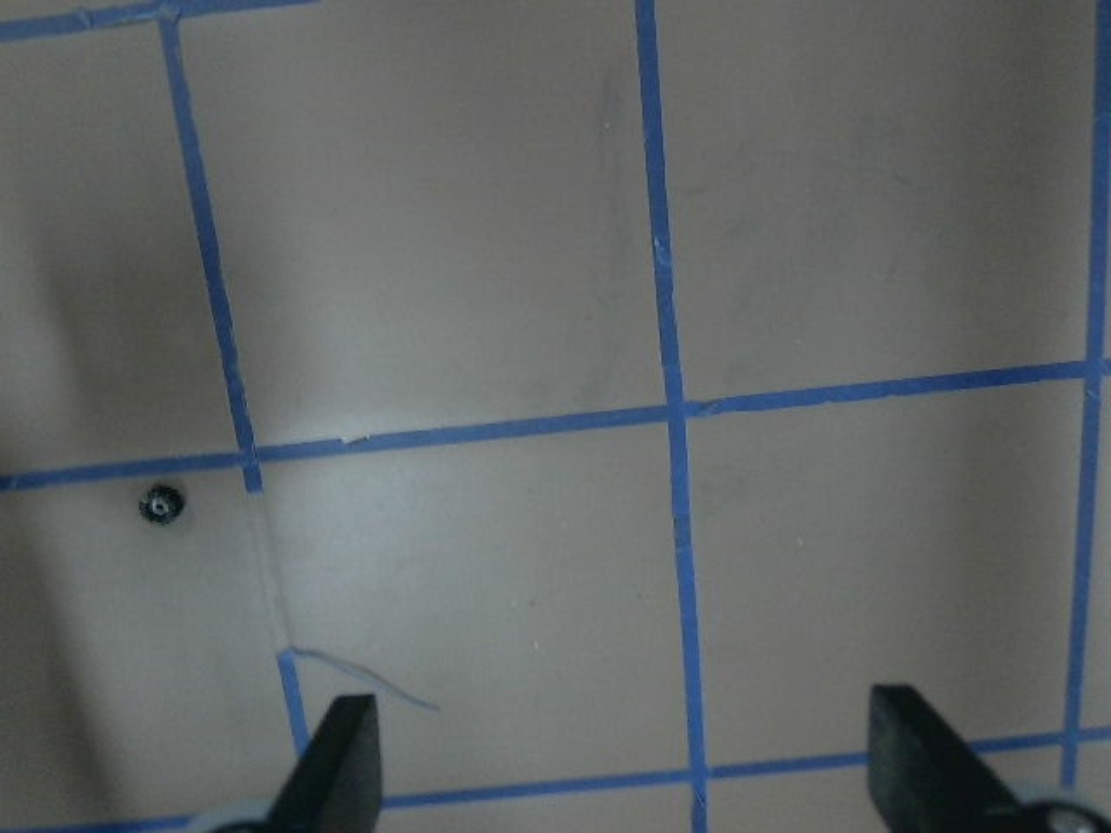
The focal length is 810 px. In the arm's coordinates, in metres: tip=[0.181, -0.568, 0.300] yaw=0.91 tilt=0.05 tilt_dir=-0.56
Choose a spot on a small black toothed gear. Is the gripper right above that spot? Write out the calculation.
Small black toothed gear: pixel (164, 502)
Where the gripper would land: (578, 430)
Gap right in the image ≈ -0.239 m
Gap up in the image ≈ -0.035 m
Image right, in the arm's axes = (cos(yaw), sin(yaw)) = (cos(0.91), sin(0.91)) = (0.614, 0.790)
Image up, in the arm's axes = (-sin(yaw), cos(yaw)) = (-0.790, 0.614)
Move = gap right × image right + gap up × image up = -0.239 × (0.614, 0.790) + (-0.035) × (-0.790, 0.614) = (-0.119, -0.210) m
Goal = tip + move = (0.181, -0.568) + (-0.119, -0.210) = (0.062, -0.778) m
Distance to move = √((-0.119)² + (-0.210)²) = 0.241 m
Lined up (within 0.02 m)? 0.241 ≥ 0.02, so no
